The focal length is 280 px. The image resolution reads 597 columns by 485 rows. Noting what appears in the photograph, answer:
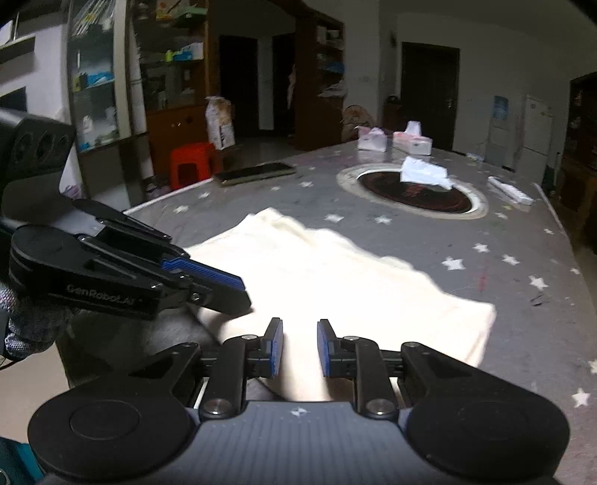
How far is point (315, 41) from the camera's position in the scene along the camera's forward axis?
2.94 metres

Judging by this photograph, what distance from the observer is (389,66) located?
3.59m

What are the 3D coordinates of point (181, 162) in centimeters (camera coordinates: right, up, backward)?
(-88.5, 72.2, -188.0)

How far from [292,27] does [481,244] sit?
515.7 cm

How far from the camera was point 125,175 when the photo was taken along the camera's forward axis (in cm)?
166.8

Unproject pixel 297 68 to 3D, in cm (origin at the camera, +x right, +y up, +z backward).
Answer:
(-0.9, 270.3, -328.0)

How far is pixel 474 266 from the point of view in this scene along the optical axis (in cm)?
27.5

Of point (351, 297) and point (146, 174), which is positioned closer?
point (351, 297)

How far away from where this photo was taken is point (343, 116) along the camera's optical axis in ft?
12.99

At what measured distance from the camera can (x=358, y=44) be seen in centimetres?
327.3

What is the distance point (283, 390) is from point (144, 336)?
12.9cm

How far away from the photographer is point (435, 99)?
12.298ft

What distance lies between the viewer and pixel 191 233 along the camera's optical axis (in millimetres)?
337

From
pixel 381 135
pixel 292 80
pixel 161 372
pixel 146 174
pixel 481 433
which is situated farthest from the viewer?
pixel 292 80

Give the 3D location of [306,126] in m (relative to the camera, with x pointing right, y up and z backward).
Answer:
(0.115, 1.911, -3.710)

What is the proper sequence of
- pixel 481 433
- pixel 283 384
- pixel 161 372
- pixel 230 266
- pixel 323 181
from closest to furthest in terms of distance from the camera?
pixel 481 433
pixel 161 372
pixel 283 384
pixel 230 266
pixel 323 181

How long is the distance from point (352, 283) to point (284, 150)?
3.90m

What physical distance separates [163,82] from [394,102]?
3569 millimetres

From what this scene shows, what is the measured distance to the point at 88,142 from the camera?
3.982 ft

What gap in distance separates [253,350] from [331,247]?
18.2cm

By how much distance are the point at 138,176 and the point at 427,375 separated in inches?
79.38

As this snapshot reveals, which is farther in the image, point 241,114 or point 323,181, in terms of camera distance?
point 241,114

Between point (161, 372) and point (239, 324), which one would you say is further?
point (239, 324)
